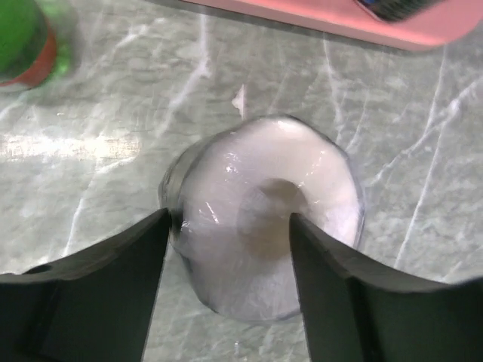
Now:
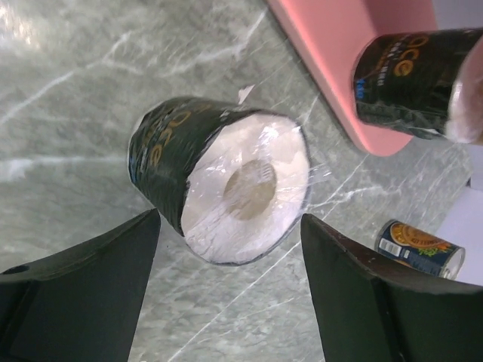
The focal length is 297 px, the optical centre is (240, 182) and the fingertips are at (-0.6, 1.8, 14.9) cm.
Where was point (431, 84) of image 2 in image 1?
out of view
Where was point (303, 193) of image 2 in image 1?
[347, 178]
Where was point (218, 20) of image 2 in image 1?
[165, 59]
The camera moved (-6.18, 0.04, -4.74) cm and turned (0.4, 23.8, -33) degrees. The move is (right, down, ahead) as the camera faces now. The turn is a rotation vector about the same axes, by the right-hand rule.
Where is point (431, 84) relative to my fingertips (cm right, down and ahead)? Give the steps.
Same point in image 1: out of view, so can't triangulate
Depth by eye: about 24.5 cm
Right of the camera: about 16.0 cm
Down from the camera: about -8.3 cm
From the fingertips = (right, down, depth) - fingertips = (16.0, -8.3, 24.5) - (-0.6, 1.8, 14.9) = (16.6, -10.1, 9.6) cm
Between the fingers? no
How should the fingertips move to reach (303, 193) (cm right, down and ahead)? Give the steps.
Same point in image 1: (347, 178)
Lens distortion: small
Without the rotation = (347, 178) rotated by (-0.4, -23.8, 33) degrees = (211, 202)
Parallax in x = 211 - 303 = -92 px
Pixels from centre = 211 - 240 = -29 px
Depth = (focal length * move right - pixels from centre * move ahead) / parallax = (297 * (-6.18) - (-29) * (-4.74)) / (-92) = (-1835.46 - 137.46) / (-92) = -1972.92 / (-92) = 21.4 cm
Right of the camera = (x - centre x) * depth / focal length = (303 - 240) * 21.4 / 297 = 4.5 cm
Down from the camera = (y - centre y) * depth / focal length = (193 - 182) * 21.4 / 297 = 0.8 cm
From the fingertips = (right, down, depth) - fingertips = (4.5, 0.8, 21.4) - (-0.6, 1.8, 14.9) = (5.1, -1.0, 6.5) cm
Between the fingers? no
